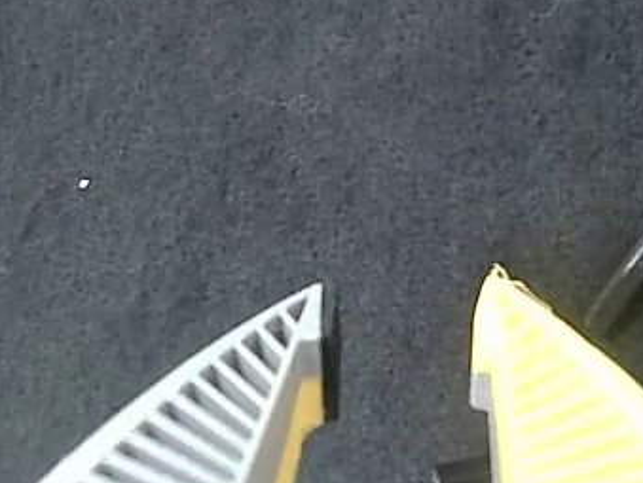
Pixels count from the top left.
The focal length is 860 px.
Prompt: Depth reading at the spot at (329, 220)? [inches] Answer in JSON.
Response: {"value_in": 6}

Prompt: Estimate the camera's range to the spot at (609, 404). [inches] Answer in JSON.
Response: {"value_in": 4}

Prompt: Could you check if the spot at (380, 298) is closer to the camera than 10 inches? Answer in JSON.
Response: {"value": true}

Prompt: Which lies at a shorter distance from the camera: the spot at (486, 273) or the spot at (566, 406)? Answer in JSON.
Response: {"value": "spot at (566, 406)"}

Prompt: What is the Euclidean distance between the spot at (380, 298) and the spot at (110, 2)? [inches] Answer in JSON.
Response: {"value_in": 3}

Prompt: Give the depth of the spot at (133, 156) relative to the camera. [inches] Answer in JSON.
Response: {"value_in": 7}

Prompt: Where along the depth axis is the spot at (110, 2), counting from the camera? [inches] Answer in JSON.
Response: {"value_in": 7}

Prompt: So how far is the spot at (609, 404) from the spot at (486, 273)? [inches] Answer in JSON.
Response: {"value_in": 2}

